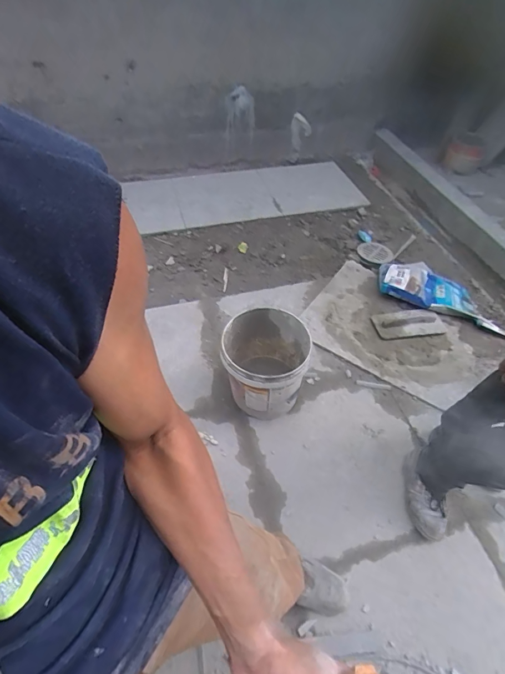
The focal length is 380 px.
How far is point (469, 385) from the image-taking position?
4.576 feet

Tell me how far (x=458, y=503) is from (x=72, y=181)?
1368 mm

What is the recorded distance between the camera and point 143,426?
33.2 centimetres

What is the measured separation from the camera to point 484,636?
1012 mm

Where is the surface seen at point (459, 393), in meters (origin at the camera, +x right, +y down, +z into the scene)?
(0.752, 0.207, 1.387)

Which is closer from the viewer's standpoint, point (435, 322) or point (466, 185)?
point (435, 322)

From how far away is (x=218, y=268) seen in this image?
1.986 meters

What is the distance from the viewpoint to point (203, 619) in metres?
0.508

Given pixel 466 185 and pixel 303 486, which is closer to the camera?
pixel 303 486

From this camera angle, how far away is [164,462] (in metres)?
0.373

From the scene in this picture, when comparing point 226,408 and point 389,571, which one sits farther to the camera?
point 226,408

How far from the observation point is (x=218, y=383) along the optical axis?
1.483 m

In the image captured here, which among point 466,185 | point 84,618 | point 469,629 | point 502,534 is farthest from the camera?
point 466,185

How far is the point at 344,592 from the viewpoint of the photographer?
1030mm

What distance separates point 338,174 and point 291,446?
1713mm

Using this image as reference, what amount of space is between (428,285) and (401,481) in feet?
2.896

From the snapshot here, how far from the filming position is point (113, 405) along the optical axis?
0.963ft

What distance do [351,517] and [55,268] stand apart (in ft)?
4.075

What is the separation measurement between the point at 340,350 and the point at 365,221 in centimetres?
93.4

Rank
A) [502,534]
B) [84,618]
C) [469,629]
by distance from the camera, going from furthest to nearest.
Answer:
[502,534] → [469,629] → [84,618]

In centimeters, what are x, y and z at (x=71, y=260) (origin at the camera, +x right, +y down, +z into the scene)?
(-9.2, -3.9, 19.5)

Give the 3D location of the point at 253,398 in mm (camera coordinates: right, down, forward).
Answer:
(5, 207, 1275)

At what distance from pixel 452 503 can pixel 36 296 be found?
52.88 inches
